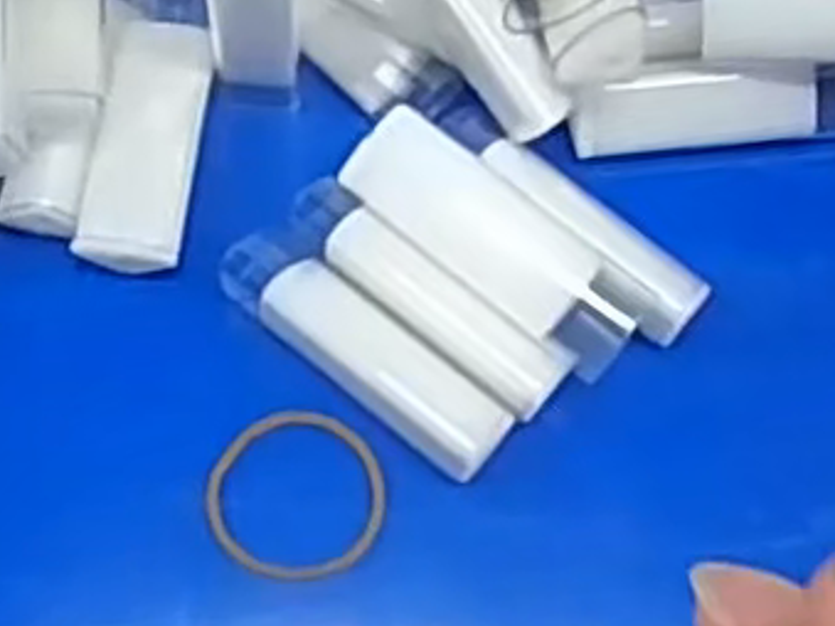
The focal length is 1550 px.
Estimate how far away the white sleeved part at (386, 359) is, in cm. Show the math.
Endpoints: (233, 248), (491, 457)
True size ≈ 6.9 cm
Size in the image = √((491 - 233)² + (457 - 248)²) = 332 px
Depth = focal length · true size / size in the image = 1550 · 6.9 / 332 = 32.2 cm
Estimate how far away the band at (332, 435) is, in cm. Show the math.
Endpoints: (201, 497), (388, 497)
True size ≈ 3.8 cm
Size in the image = 388 - 201 = 187 px
Depth = focal length · true size / size in the image = 1550 · 3.8 / 187 = 31.5 cm
